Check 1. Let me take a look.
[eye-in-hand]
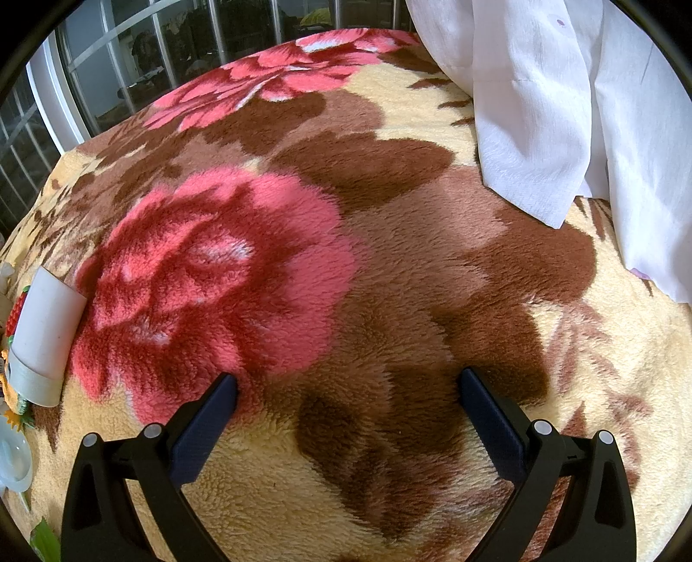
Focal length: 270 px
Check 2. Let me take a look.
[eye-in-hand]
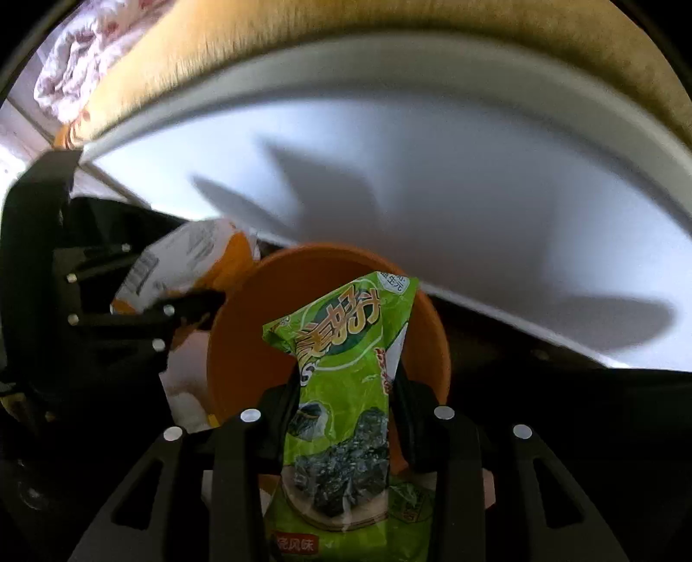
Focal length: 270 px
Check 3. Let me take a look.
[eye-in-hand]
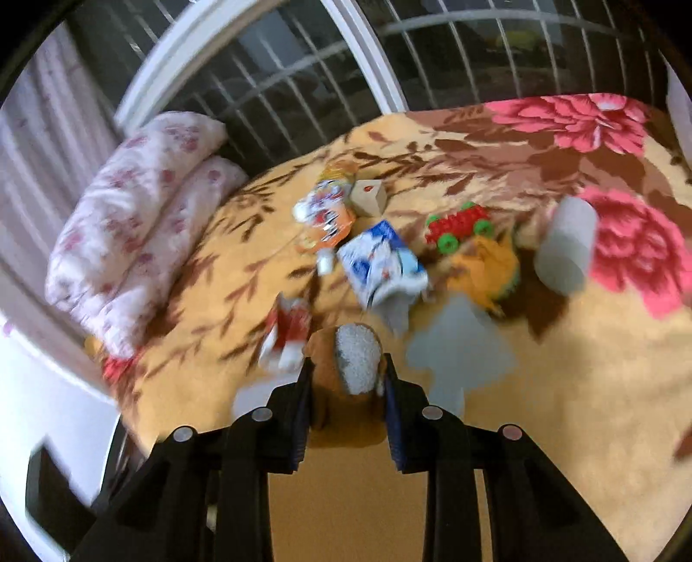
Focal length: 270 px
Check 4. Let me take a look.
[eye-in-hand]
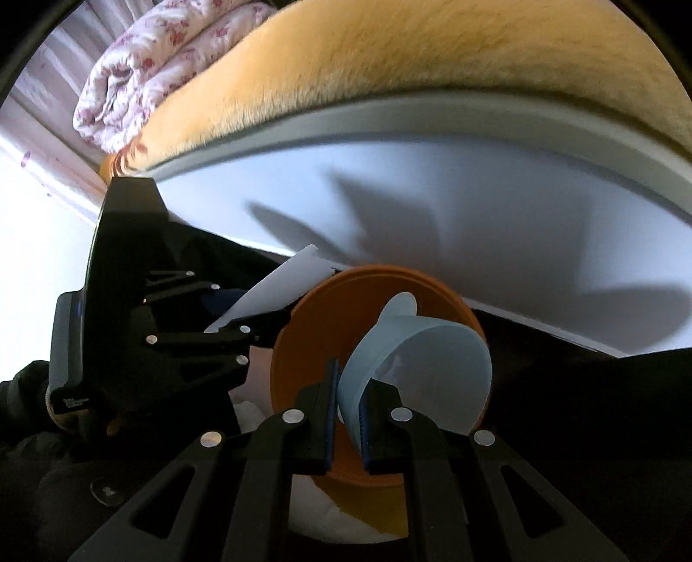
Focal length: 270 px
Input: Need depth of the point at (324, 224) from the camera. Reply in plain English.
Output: The point at (324, 224) sits about 0.359m away.
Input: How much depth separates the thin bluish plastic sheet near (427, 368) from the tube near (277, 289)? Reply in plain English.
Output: Roughly 0.060m.
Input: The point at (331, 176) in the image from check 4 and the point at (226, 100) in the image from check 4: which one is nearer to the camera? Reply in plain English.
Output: That's the point at (226, 100) in the image from check 4.
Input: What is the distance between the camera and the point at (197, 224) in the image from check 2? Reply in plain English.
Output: It's roughly 0.156m from the lens.
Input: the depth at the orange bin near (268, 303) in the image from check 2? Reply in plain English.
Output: 0.295m.
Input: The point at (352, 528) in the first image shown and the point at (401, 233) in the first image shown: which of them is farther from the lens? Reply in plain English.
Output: The point at (401, 233) in the first image shown is more distant.
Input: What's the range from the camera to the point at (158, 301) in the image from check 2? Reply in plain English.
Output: I'd say 0.129m.
